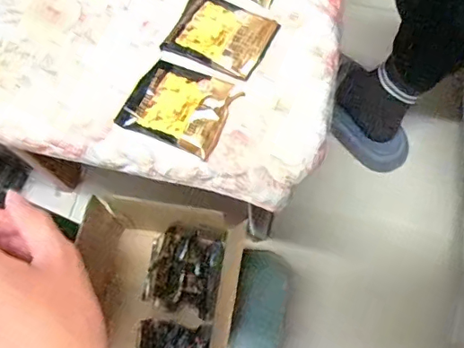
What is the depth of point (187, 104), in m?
0.437
